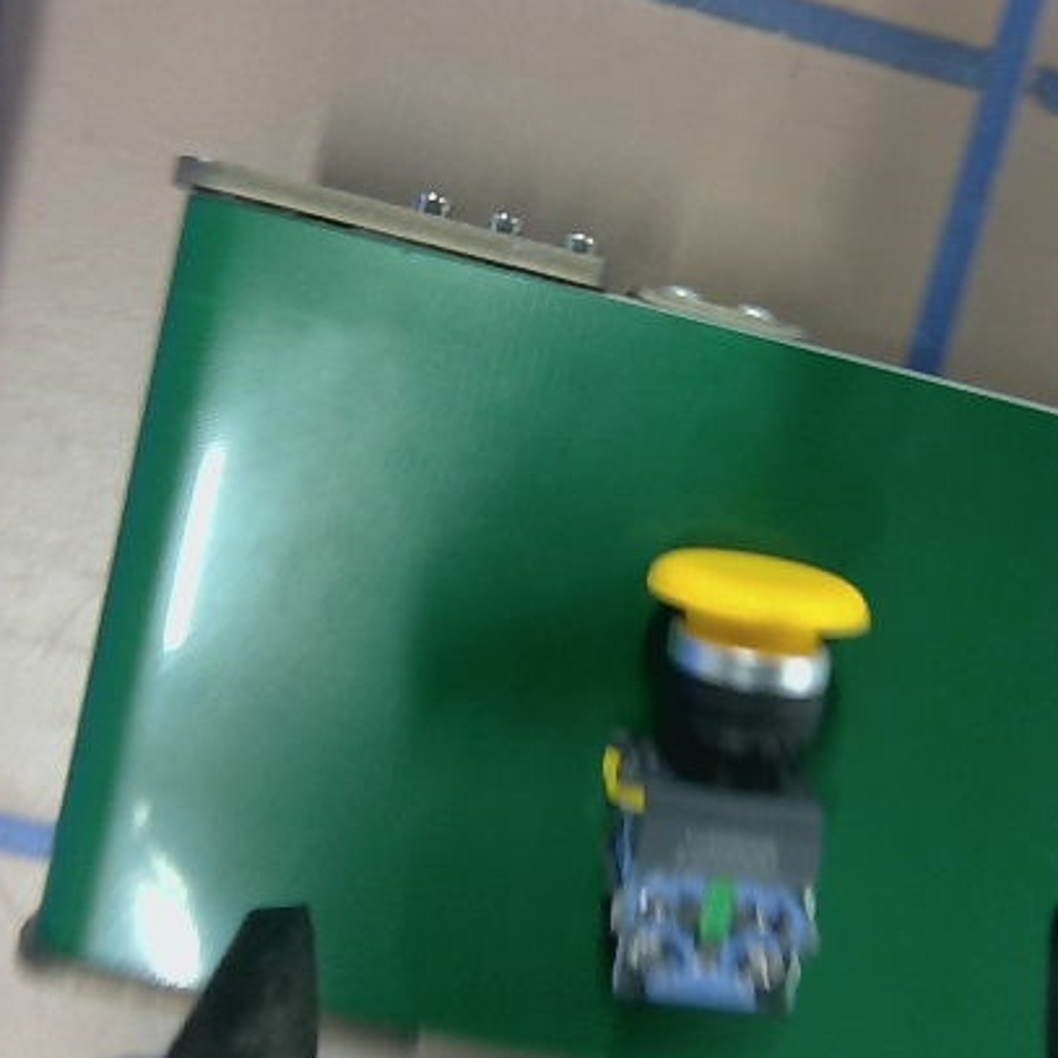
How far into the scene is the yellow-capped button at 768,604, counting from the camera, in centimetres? Somewhere near 22.1cm.
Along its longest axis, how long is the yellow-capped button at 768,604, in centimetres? I'd put the yellow-capped button at 768,604 at 4.3cm.
